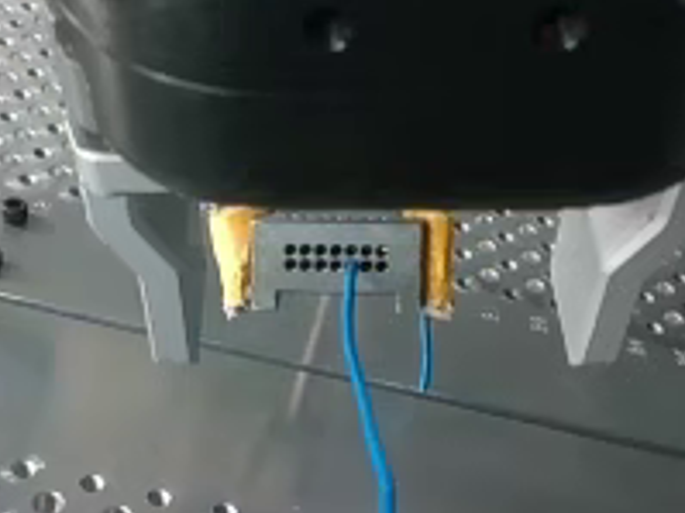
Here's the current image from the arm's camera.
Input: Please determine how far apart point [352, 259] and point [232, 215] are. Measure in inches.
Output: about 1.4 inches
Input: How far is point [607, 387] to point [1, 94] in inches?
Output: about 11.0 inches
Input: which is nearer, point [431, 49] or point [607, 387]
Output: point [431, 49]
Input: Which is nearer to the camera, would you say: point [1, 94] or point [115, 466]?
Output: point [115, 466]
